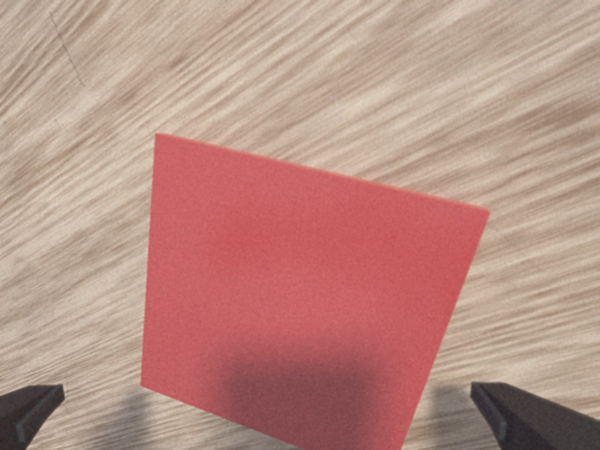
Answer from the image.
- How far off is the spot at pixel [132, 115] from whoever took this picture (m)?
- Approximately 0.121 m.
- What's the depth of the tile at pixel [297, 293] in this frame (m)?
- Approximately 0.117 m.
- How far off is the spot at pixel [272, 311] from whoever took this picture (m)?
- Approximately 0.121 m.
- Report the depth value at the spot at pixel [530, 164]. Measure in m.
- Approximately 0.095 m.
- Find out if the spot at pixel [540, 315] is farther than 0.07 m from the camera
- Yes.
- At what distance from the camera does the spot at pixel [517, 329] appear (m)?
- Approximately 0.107 m.
